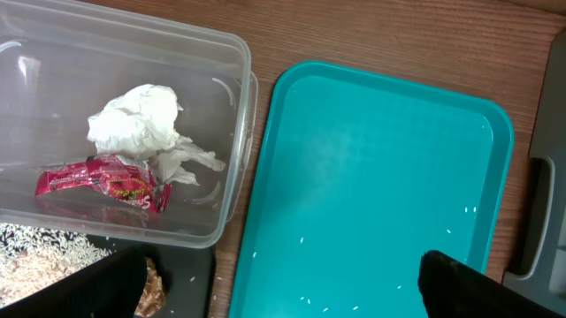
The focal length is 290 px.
[INFO] claw tip to the teal tray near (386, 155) distance: 29.5cm
[INFO] the red wrapper lateral position vs fingertips: Left by 16.6cm
